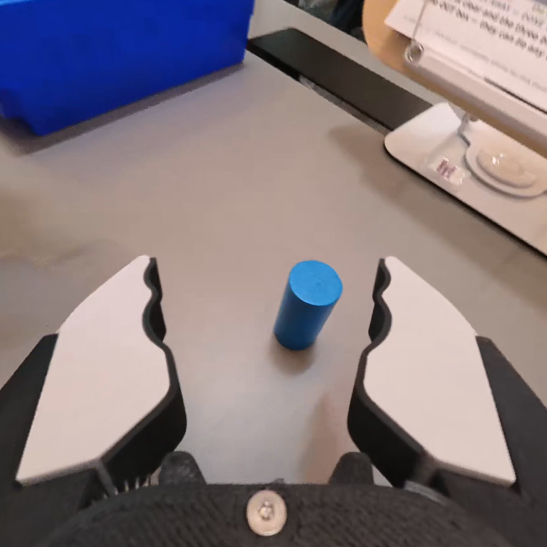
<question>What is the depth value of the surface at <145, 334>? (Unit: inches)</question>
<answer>3.4</answer>
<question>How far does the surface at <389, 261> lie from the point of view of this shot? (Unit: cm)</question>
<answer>12.1</answer>
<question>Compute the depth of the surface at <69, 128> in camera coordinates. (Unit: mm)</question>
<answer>317</answer>
